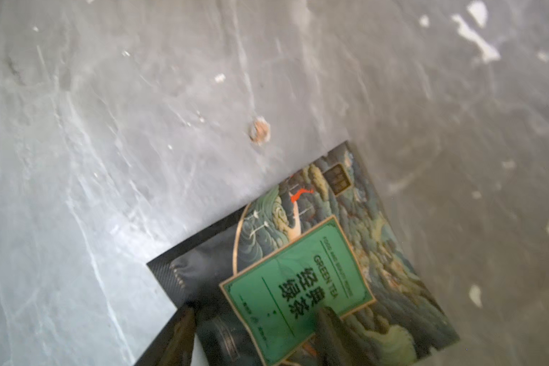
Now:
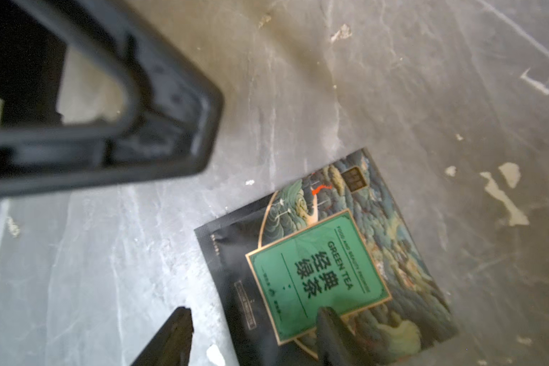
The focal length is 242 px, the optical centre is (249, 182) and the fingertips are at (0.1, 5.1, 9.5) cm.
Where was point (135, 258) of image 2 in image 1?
[99, 195]
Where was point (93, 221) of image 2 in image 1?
[34, 167]
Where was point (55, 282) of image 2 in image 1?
out of view
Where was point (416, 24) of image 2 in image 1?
out of view
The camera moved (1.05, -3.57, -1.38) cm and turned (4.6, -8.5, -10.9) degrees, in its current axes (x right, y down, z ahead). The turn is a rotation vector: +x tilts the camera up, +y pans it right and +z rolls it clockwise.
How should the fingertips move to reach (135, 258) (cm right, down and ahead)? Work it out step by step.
Same point in image 1: (99, 195)
Lens distortion: small
With the camera's turn undone = (99, 195) rotated by (-4.6, 8.5, 10.9) degrees = (143, 189)
Parallax in y = 189 - 258 = -69 px
Pixels from centre = 189 - 182 = 7 px
Depth = (focal length * move down - pixels from centre * move ahead) / parallax = (242 * (-3.57) - 7 * (-1.38)) / (-69) = (-863.94 - (-9.66)) / (-69) = -854.28 / (-69) = 12.4 cm
Right of the camera ≈ -5.9 cm
Down from the camera ≈ 3.6 cm
Offset = (right, down, depth) - fingertips = (-5.9, 3.6, 12.4) - (0.1, 5.1, 9.5) = (-6.0, -1.5, 2.9) cm
Would the fingertips close on that exact spot? no
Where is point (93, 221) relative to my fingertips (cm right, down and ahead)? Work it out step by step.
Same point in image 1: (34, 167)
Lens distortion: small
With the camera's turn undone = (34, 167) rotated by (-4.6, 8.5, 10.9) degrees = (96, 154)
Parallax in y = 154 - 221 = -67 px
Pixels from centre = 154 - 182 = -28 px
Depth = (focal length * move down - pixels from centre * move ahead) / parallax = (242 * (-3.57) - (-28) * (-1.38)) / (-67) = (-863.94 - 38.64) / (-67) = -902.58 / (-67) = 13.5 cm
Right of the camera ≈ -8.8 cm
Down from the camera ≈ 2.0 cm
Offset = (right, down, depth) - fingertips = (-8.8, 2.0, 13.5) - (0.1, 5.1, 9.5) = (-8.9, -3.1, 4.0) cm
Would the fingertips close on that exact spot? no
